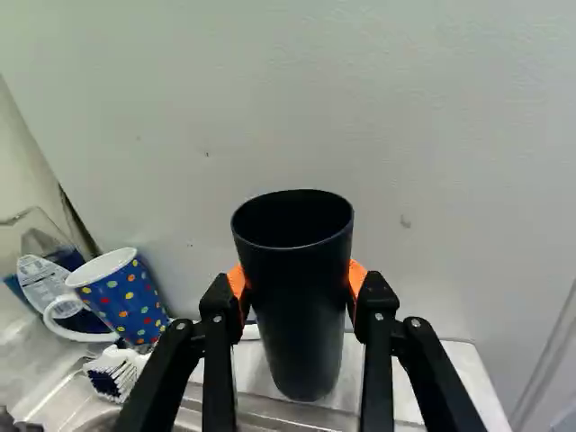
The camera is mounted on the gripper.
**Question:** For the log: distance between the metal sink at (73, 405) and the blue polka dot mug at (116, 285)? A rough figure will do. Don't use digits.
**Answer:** seventeen centimetres

